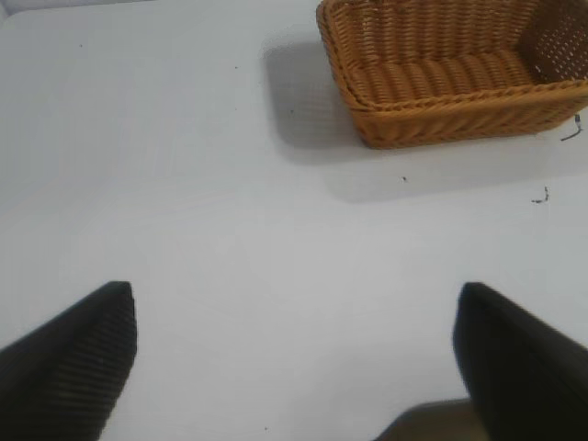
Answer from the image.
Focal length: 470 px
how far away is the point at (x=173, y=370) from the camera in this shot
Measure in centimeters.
32.9 cm
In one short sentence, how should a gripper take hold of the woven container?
It should grasp the rim gently but securely, so that the weave is not crushed.
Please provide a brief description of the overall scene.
The photo looks down on a largely bare white tabletop with a brown woven basket at the upper right. A few small dark marks are visible on the surface near the basket. Dark, blurred gripper fingers intrude from the lower left and lower right.
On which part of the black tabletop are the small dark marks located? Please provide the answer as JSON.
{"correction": "The tabletop is white, not black.", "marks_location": "right side of the tabletop"}
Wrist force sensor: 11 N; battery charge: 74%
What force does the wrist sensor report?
The wrist sensor reports a force of 11 N.
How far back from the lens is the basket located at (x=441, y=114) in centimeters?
37.9 cm
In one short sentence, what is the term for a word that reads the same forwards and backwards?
Such a word is called a palindrome.
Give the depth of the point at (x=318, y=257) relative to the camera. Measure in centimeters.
38.0 cm
